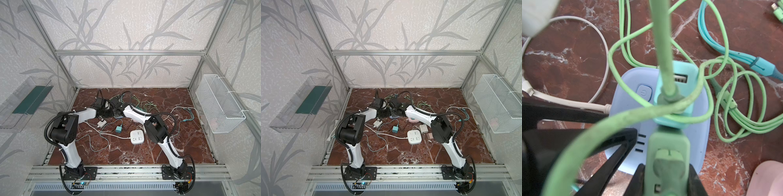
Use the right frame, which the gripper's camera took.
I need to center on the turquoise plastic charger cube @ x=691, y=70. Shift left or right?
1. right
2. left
1

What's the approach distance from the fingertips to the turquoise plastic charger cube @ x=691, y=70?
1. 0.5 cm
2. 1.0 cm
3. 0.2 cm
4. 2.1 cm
4

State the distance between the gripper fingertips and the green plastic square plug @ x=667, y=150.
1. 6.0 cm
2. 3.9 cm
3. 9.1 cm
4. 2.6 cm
4

